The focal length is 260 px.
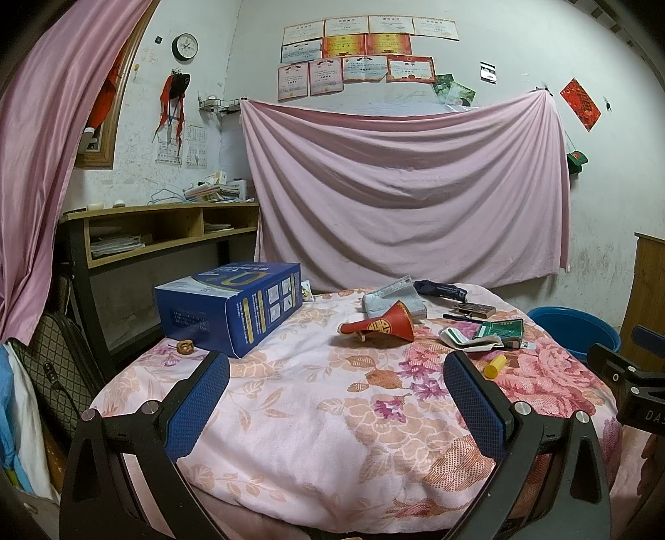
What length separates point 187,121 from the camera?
103.3cm

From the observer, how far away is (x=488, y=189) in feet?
3.507

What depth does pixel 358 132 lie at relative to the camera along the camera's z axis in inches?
44.33

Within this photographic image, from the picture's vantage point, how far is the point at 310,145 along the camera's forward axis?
1198 millimetres

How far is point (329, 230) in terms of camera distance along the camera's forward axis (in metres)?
1.237

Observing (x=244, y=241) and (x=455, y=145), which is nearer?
(x=455, y=145)

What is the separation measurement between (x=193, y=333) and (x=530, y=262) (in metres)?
1.466

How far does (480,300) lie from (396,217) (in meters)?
0.851

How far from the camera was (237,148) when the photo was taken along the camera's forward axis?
1333 mm

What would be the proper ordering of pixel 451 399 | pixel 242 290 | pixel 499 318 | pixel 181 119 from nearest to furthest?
1. pixel 451 399
2. pixel 242 290
3. pixel 499 318
4. pixel 181 119

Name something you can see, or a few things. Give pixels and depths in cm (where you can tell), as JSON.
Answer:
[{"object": "large blue box", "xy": [231, 305], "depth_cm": 24.6}, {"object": "floral-covered table", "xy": [333, 416], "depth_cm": 17.1}, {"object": "wooden shelf desk", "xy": [166, 233], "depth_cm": 91.6}, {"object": "blue bucket", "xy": [576, 332]}, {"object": "crushed red paper cup", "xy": [380, 326], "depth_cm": 26.4}, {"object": "small yellow cap", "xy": [496, 368], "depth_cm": 19.4}]

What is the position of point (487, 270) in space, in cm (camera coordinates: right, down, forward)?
(78.3, -5.2, 113.7)

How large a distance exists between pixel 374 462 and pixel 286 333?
0.210 m

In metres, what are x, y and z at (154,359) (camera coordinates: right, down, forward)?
(-0.196, 0.087, 0.219)

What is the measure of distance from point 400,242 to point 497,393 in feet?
3.949

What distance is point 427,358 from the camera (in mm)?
249

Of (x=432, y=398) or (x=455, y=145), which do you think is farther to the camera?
(x=455, y=145)

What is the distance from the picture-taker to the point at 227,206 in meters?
1.026
